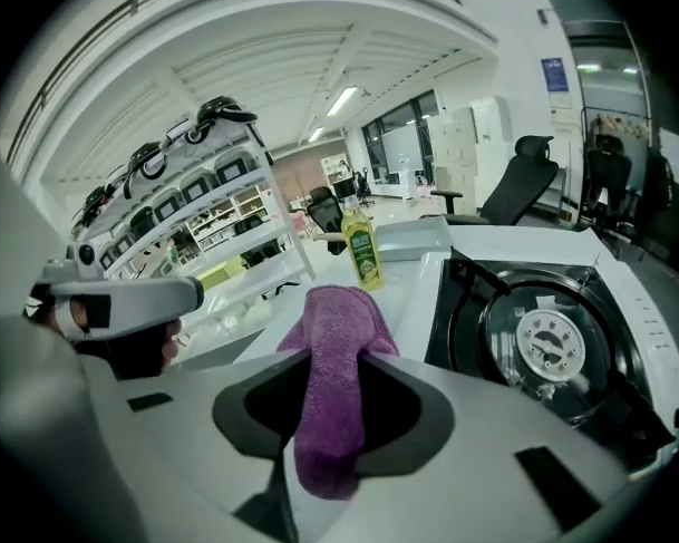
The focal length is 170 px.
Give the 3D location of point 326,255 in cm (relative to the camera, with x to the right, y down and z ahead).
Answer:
(-23.8, -27.8, 297.5)

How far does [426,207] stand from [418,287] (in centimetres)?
382.9

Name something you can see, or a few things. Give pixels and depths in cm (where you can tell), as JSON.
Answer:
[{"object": "cloth", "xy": [331, 375], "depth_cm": 8.0}, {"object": "stove", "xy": [541, 345]}, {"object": "bottle", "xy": [365, 252], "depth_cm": 28.4}]

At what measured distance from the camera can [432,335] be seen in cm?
13.0

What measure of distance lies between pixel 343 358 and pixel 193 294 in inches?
4.17

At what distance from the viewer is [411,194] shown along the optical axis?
3818 millimetres

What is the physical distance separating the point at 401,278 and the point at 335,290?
0.252 metres

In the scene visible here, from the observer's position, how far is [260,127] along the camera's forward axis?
2.910 m

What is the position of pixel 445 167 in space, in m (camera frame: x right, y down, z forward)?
(1.878, -1.828, 2.415)

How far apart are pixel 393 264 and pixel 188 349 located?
2.697 meters

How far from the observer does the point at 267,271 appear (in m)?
1.537

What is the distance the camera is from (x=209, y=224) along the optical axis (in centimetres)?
510.4

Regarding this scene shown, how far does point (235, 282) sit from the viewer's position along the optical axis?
62.43 inches

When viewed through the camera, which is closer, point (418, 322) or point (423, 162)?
point (418, 322)

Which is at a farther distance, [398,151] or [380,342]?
[398,151]

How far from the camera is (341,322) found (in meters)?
0.099

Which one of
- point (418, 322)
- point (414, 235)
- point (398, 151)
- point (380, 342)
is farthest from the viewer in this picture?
point (398, 151)

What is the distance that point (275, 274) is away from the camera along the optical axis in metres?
1.407
